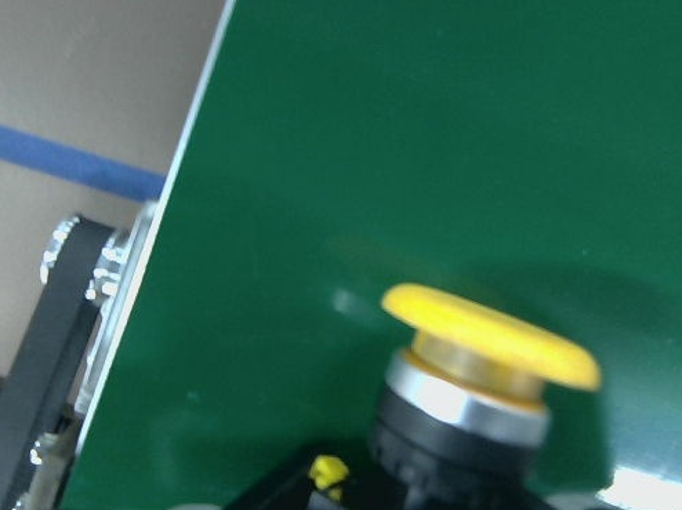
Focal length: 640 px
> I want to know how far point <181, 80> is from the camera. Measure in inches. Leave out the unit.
7.7
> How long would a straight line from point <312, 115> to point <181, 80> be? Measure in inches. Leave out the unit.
3.2
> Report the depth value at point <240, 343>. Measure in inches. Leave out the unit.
5.4
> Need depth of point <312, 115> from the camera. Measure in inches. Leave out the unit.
5.2
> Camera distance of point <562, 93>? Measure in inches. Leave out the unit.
5.3
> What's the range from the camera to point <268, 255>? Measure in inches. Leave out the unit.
5.3
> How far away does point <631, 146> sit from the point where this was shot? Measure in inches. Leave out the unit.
5.3
